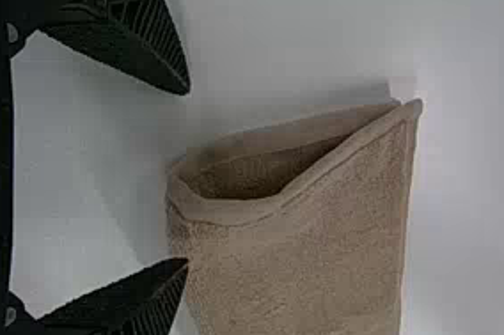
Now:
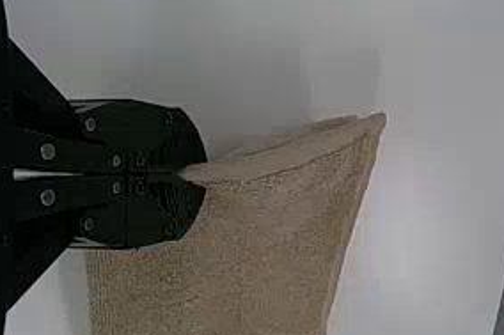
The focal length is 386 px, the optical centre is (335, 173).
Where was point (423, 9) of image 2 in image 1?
out of view
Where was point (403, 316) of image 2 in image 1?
[498, 150]
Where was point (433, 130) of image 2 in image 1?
out of view
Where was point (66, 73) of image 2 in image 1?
out of view
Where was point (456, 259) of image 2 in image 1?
out of view
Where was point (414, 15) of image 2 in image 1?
out of view
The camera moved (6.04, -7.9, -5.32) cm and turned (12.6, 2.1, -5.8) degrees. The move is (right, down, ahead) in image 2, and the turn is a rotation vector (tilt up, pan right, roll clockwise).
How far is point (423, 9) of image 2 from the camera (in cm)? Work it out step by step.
Same point in image 1: out of view, so can't triangulate
Depth ≈ 28.8 cm
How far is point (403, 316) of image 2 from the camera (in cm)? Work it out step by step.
Same point in image 1: (498, 150)
Lens distortion: small
With the camera's turn undone = (498, 150) rotated by (-12.6, -2.1, 5.8) degrees = (481, 251)
Parallax in x = 481 - 403 = 78 px
Pixels from centre = 481 - 335 = 146 px
Depth = (focal length × move right - pixels from centre × move ahead) / parallax = (386 × 6.04 - 146 × (-5.32)) / 78 = (2331.44 - (-776.72)) / 78 = 3108.16 / 78 = 39.8 cm
